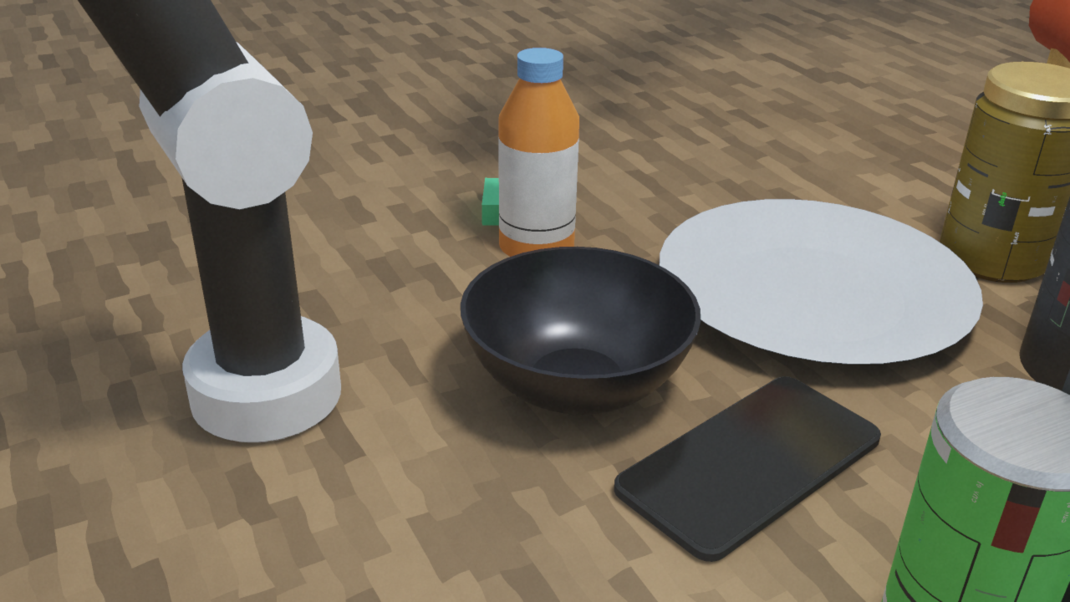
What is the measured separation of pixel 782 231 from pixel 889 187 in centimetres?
14.2

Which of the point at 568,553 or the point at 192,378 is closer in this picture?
the point at 568,553

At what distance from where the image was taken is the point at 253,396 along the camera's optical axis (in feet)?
1.802

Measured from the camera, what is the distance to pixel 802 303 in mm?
688

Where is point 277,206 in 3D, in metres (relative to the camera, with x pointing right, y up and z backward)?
(-0.129, 0.047, -0.523)

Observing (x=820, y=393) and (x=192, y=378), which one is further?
(x=820, y=393)

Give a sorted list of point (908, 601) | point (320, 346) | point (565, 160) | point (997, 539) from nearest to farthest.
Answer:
point (997, 539) < point (908, 601) < point (320, 346) < point (565, 160)

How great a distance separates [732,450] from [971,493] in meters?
0.175

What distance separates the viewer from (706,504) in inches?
20.55

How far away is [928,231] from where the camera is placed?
2.569ft

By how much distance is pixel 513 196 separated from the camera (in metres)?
0.713

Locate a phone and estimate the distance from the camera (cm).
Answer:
[746,466], 54.6 cm

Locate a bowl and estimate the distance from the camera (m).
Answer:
(579, 327), 0.650 m

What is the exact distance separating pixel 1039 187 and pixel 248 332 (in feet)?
1.648

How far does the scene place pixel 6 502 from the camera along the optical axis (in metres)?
0.527

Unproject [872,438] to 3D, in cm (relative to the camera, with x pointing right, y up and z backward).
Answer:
(18.3, -7.5, -56.7)

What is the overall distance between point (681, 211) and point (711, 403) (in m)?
0.237

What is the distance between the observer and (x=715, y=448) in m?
0.558

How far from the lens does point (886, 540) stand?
514 millimetres
